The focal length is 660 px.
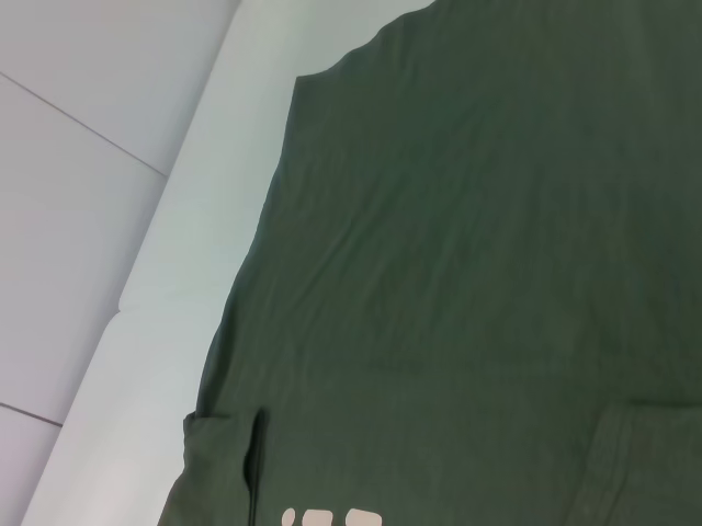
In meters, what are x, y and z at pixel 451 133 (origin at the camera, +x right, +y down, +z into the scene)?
(0.074, -0.105, 0.525)

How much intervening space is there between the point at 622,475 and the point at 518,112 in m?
0.270

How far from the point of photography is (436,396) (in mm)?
405

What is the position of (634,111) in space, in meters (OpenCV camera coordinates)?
(0.166, -0.093, 0.402)

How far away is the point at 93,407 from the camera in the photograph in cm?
79.6

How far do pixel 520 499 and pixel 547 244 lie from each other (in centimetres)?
14.9

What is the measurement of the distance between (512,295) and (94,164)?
0.725 metres

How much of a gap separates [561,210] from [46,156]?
73.5cm

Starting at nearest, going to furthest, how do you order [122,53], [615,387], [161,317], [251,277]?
[615,387], [251,277], [161,317], [122,53]

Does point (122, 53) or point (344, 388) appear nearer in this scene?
point (344, 388)

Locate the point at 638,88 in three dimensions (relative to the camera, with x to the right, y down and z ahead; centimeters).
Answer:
(17.1, -10.8, 40.8)

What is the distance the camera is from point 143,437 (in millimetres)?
664

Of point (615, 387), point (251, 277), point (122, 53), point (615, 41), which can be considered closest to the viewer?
point (615, 387)

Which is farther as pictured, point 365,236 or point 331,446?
point 365,236

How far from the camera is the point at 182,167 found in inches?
38.29

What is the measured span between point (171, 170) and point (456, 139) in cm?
61.9

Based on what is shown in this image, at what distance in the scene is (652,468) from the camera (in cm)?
29.3

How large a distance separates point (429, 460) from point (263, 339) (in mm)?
235

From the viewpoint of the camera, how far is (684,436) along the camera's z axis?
28.9 centimetres

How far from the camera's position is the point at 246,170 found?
0.793 m

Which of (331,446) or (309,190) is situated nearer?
(331,446)

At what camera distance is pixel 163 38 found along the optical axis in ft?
3.385

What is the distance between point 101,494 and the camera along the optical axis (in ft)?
2.217
